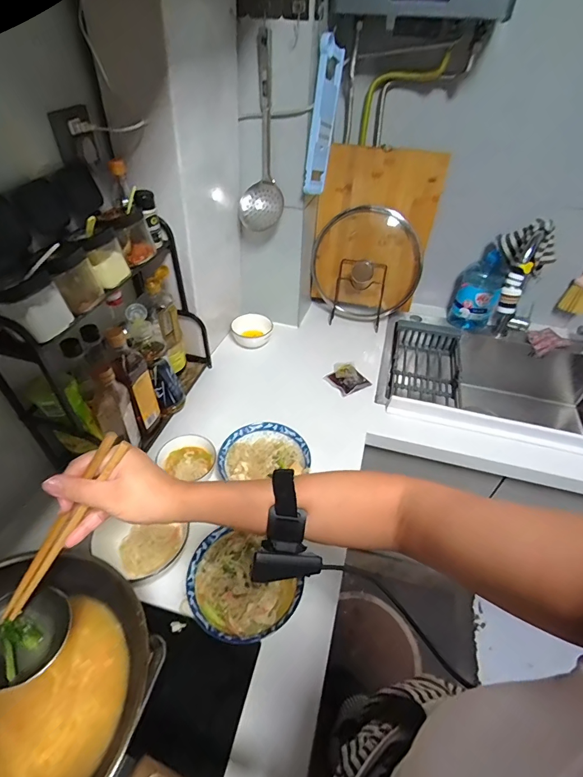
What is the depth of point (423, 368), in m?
1.09
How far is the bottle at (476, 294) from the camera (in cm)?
111.0
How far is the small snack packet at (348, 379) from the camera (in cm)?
100.5
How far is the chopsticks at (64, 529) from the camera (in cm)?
36.9
